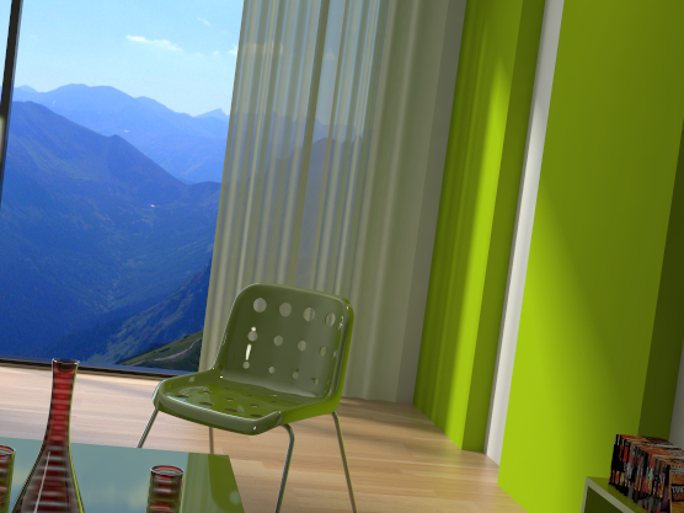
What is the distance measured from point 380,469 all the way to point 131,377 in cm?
165

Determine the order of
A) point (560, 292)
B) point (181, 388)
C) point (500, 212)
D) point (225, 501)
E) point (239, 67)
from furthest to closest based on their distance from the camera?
point (239, 67) → point (500, 212) → point (560, 292) → point (181, 388) → point (225, 501)

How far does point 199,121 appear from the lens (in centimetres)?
1150

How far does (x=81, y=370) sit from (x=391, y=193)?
1786mm

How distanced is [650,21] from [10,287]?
9059mm

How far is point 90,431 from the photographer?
4385 millimetres

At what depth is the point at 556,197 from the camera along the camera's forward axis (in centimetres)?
412

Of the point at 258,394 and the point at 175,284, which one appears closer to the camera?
the point at 258,394

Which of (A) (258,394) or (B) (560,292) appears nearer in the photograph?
(A) (258,394)

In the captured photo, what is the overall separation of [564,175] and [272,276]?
6.11 feet

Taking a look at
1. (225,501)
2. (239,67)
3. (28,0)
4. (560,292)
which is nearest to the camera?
(225,501)

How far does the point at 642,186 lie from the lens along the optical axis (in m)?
3.43

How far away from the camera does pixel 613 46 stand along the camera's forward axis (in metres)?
3.76

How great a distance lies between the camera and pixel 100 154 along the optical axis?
11.4 m

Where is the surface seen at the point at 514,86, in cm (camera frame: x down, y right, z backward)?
(-74, 76, -477)

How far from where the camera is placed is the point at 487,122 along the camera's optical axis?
16.5ft

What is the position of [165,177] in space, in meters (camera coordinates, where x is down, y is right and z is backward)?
(-0.84, -1.87, -11.51)

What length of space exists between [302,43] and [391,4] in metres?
0.49

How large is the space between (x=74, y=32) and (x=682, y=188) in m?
9.06

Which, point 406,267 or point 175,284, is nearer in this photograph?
point 406,267

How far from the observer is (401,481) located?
4257mm

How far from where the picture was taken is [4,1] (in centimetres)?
1099

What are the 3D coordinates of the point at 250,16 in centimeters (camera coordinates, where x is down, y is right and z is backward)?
(-118, -45, -532)
